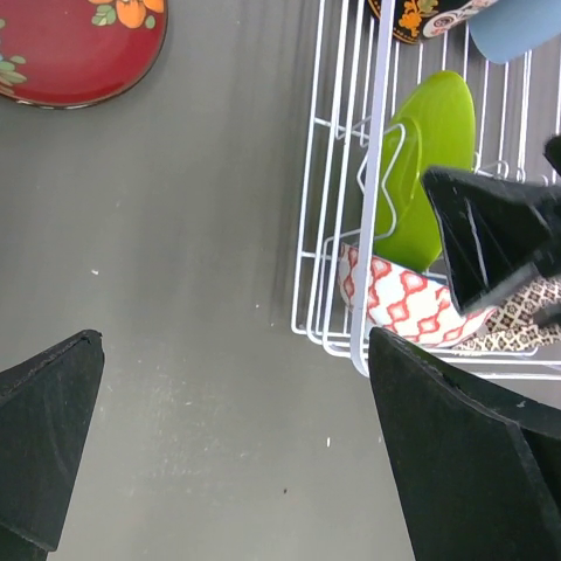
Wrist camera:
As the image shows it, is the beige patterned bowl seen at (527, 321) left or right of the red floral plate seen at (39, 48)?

Right

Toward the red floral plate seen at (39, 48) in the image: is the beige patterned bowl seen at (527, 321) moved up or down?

Up

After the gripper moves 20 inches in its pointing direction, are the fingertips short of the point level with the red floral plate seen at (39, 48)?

No

